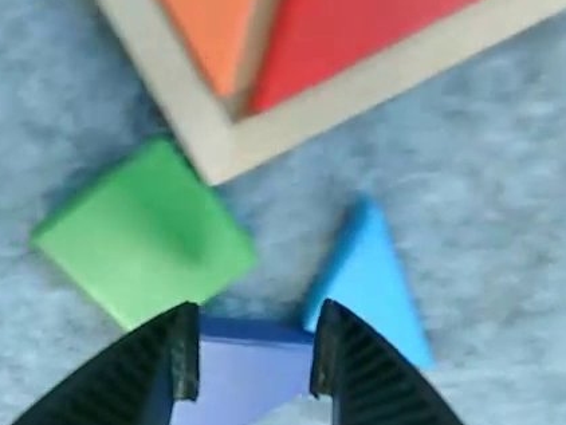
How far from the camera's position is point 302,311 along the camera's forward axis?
0.148 meters

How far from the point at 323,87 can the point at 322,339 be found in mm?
49

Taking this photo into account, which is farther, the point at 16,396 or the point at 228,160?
the point at 16,396

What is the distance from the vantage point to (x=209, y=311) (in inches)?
5.67

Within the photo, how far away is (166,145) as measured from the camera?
0.392 feet

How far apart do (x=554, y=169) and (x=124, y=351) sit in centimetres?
10.3

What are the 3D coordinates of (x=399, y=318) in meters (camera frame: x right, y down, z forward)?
(0.028, 0.025, 0.147)

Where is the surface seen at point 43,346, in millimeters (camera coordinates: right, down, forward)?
(-57, 32, 142)

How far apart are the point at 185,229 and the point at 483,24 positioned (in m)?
0.071

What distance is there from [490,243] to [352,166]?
40 millimetres

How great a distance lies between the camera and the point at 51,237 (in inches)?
4.79

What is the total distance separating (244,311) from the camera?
14.6cm

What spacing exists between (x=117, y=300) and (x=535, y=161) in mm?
98

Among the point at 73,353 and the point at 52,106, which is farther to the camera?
the point at 73,353

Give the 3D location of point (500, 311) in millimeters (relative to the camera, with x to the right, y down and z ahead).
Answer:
(54, 25, 155)

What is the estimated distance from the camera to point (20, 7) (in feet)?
0.373

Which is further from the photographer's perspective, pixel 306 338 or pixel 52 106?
pixel 306 338

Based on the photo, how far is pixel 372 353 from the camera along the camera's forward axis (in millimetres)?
107

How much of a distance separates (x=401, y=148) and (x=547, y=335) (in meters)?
0.066

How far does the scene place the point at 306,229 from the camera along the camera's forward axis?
14.0 centimetres

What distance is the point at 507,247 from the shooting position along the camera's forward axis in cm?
14.8
